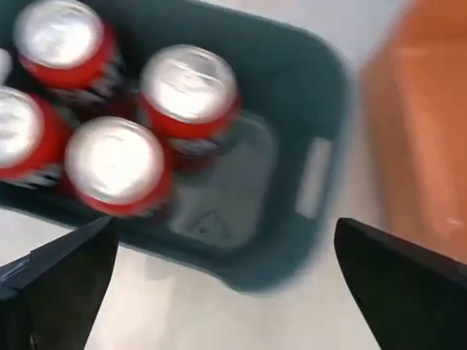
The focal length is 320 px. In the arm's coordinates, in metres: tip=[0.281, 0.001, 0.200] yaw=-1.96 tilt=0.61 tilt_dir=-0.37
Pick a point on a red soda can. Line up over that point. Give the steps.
Red soda can: pixel (188, 88)
Where the gripper would land: (202, 251)
Error right in the image ≈ -0.011 m
Error up in the image ≈ 0.101 m
Image right, in the arm's axes = (cos(yaw), sin(yaw)) = (cos(-1.96), sin(-1.96)) = (-0.379, -0.925)
Image up, in the arm's axes = (-sin(yaw), cos(yaw)) = (0.925, -0.379)
Move = error right × image right + error up × image up = -0.011 × (-0.379, -0.925) + 0.101 × (0.925, -0.379) = (0.098, -0.028) m
New position = tip + move = (0.281, 0.001) + (0.098, -0.028) = (0.379, -0.027) m
Distance to move = √(0.098² + (-0.028)²) = 0.102 m
Lined up already (within 0.02 m)? 0.102 ≥ 0.02, so no
